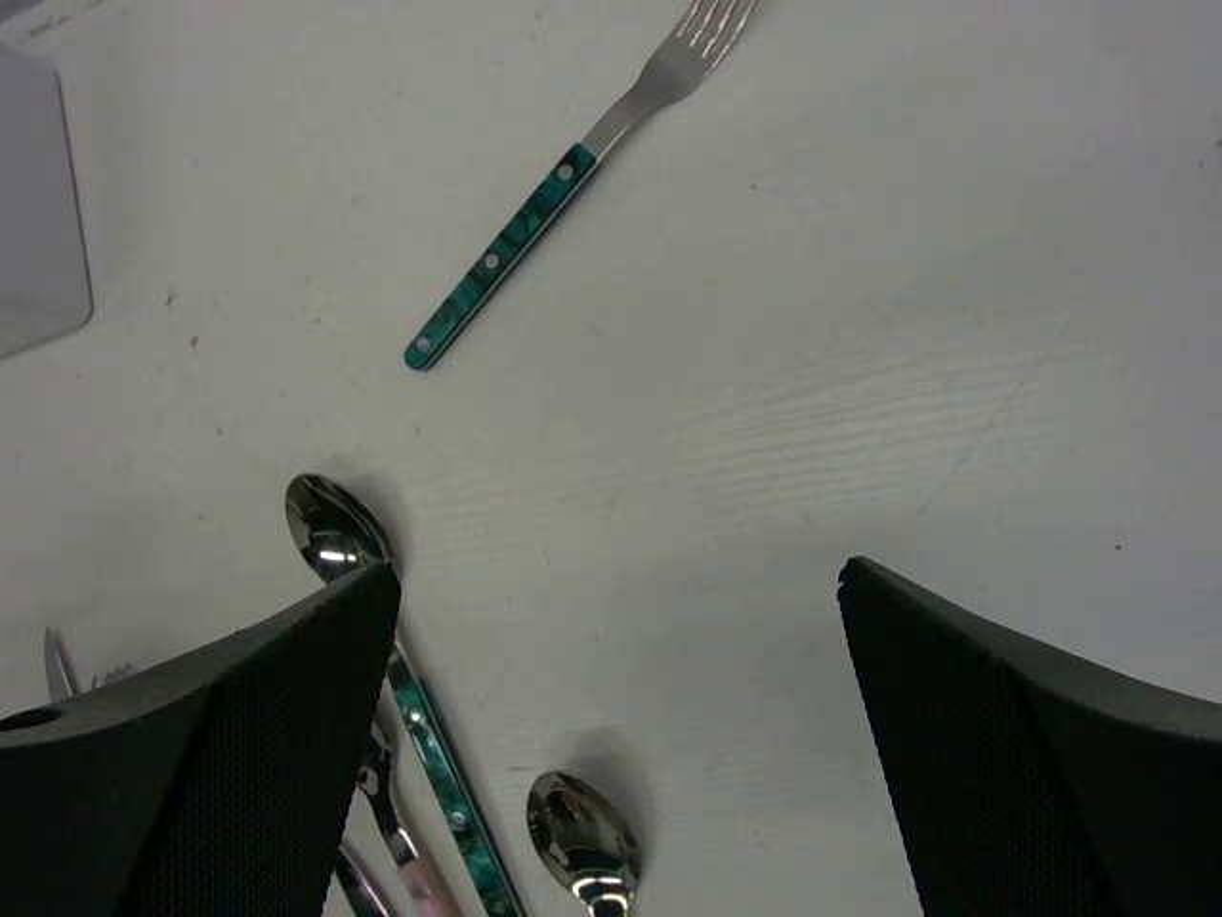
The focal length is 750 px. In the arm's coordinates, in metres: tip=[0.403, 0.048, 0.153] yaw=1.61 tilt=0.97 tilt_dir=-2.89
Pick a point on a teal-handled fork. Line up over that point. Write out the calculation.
Teal-handled fork: pixel (707, 33)
Going straight down, the gripper lands at: (736, 539)
Error right in the picture ≈ -0.007 m
Error up in the picture ≈ 0.198 m
Picture right, in the arm's axes = (cos(yaw), sin(yaw)) = (cos(1.61), sin(1.61)) = (-0.039, 0.999)
Picture up, in the arm's axes = (-sin(yaw), cos(yaw)) = (-0.999, -0.039)
Move = error right * picture right + error up * picture up = -0.007 * (-0.039, 0.999) + 0.198 * (-0.999, -0.039) = (-0.198, -0.015) m
Target = tip + move = (0.403, 0.048) + (-0.198, -0.015) = (0.205, 0.033) m
Distance to move = sqrt((-0.198)^2 + (-0.015)^2) = 0.199 m
Lined up before the move (within 0.02 m)? 0.199 >= 0.02, so no
